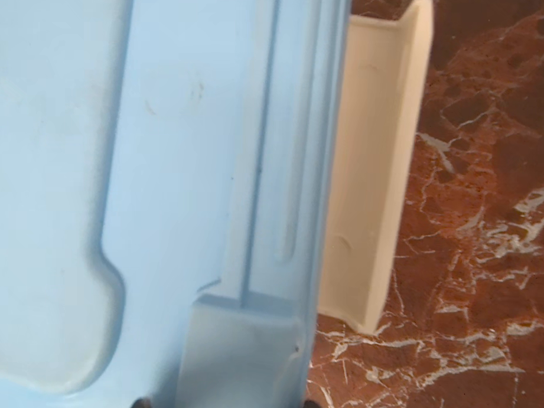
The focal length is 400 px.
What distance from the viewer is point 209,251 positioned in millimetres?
97

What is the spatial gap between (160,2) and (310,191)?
65mm

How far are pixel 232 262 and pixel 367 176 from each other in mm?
53

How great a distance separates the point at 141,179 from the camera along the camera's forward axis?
103 millimetres

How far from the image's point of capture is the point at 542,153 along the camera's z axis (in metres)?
0.257

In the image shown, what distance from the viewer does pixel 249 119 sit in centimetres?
9.6

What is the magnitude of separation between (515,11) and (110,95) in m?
0.266

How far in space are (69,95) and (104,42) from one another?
18 millimetres

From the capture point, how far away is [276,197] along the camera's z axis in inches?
3.70

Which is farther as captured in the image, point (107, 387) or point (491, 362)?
point (491, 362)

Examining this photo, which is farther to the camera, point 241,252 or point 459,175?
point 459,175

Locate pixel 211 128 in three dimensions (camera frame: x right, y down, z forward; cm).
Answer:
(-1.6, -1.8, 9.9)

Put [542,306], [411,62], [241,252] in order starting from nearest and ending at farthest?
[241,252] < [411,62] < [542,306]

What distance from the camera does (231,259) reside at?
0.095m

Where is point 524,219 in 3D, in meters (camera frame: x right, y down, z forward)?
(0.144, 0.008, 0.255)

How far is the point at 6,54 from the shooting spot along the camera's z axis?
0.114m

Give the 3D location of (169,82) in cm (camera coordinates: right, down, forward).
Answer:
(-2.8, -3.0, 10.3)

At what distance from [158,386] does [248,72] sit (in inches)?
2.98

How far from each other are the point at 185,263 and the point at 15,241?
0.175ft

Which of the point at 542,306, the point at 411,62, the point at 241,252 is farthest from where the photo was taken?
the point at 542,306

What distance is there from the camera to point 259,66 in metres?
0.098

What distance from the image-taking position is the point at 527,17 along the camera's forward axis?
0.870 feet

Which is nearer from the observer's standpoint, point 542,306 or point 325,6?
point 325,6
